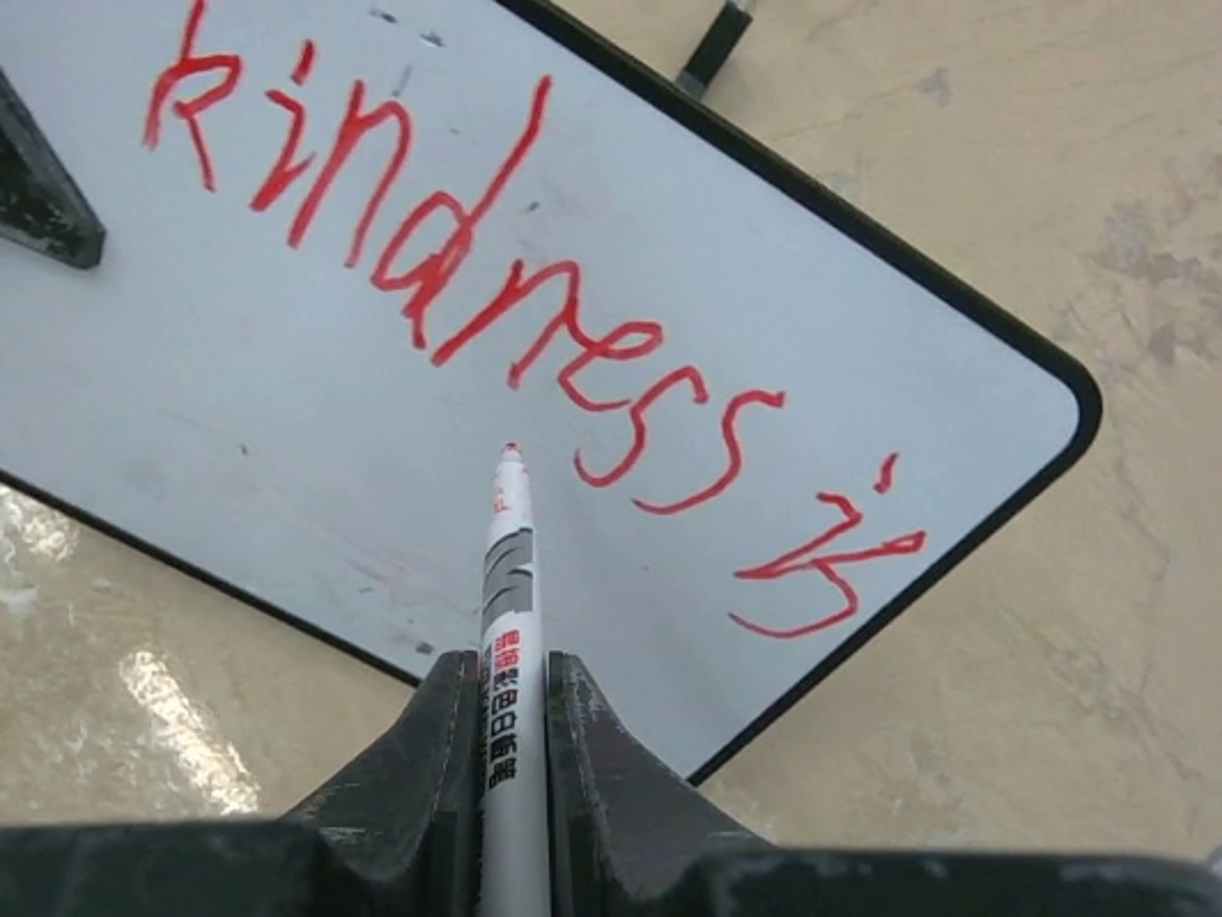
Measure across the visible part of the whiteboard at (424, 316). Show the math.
Physical size: about 26.9 cm
Opposite edges: (44, 130), (945, 571)
Size in pixels = sqrt((945 - 44)^2 + (571 - 130)^2) = 1003 px
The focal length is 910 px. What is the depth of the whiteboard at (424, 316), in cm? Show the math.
Distance = focal length * physical size / size in pixels = 910 * 26.9 / 1003 = 24.4 cm
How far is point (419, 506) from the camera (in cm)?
28.6
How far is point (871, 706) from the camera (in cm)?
36.8
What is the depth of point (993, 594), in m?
0.379
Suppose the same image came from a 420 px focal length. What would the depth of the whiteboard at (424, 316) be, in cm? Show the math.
Distance = focal length * physical size / size in pixels = 420 * 26.9 / 1003 = 11.3 cm
